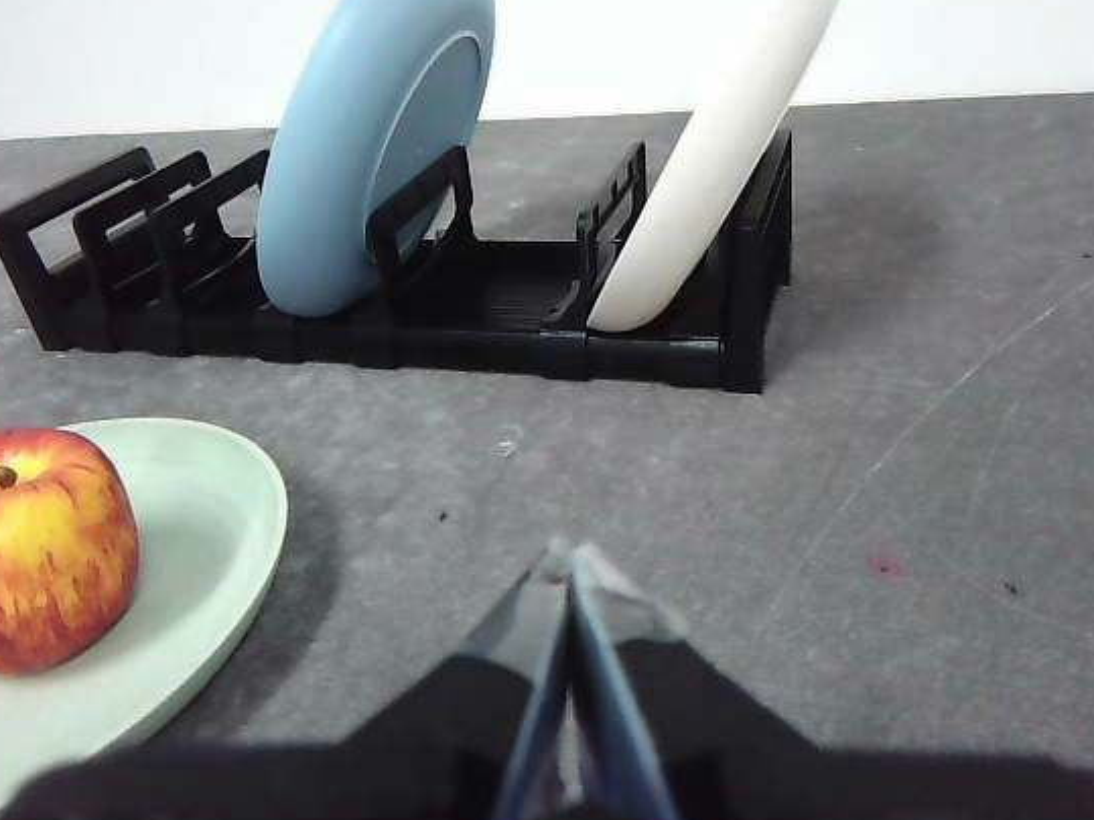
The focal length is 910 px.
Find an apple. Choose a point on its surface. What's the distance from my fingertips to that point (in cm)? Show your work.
Where the fingertips would meet: at (571, 569), depth ≈ 13.4 cm
Apple: at (21, 526), depth ≈ 26.8 cm
Ahead = object depth - fingertip depth = 26.8 - 13.4 = 13.4 cm
Right of the fingertips ≈ -16.1 cm
Down from the fingertips ≈ 1.3 cm
Total distance = √(ahead² + right² + down²) = √(13.4² + (-16.1)² + 1.3²) = 21.0 cm
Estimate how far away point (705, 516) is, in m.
0.33
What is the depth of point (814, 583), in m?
0.30
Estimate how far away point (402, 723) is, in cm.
8.2
